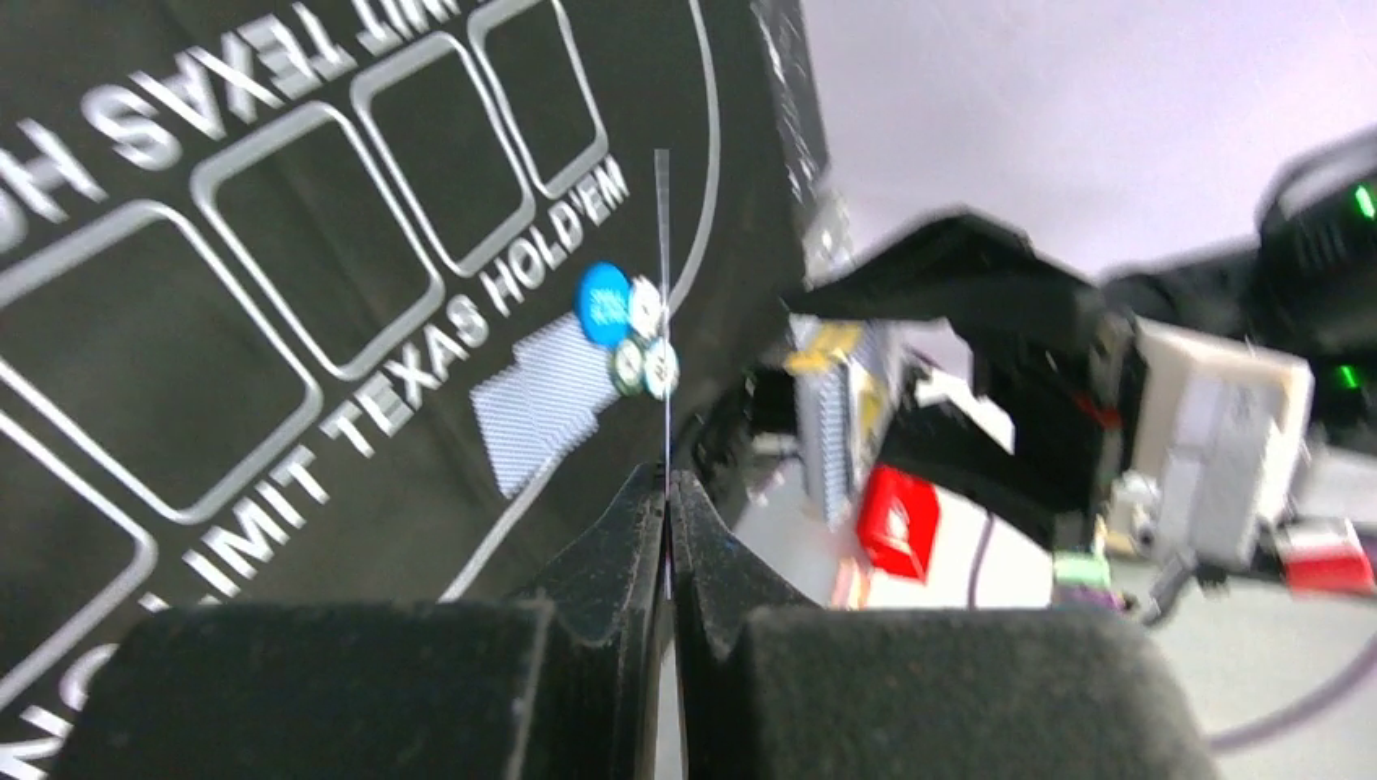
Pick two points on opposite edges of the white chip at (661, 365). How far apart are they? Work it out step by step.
Physical span ≈ 4.3 cm
Edges: (661, 338), (661, 398)
Span in pixels = 398 - 338 = 60 px
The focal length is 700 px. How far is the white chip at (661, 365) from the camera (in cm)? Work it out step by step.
Distance = focal length · physical span / span in pixels = 700 · 4.3 / 60 = 50.2 cm
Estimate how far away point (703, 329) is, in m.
0.555
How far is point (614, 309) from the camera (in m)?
0.446
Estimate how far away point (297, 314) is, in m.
0.277
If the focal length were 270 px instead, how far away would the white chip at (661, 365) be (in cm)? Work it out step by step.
Distance = focal length · physical span / span in pixels = 270 · 4.3 / 60 = 19.4 cm
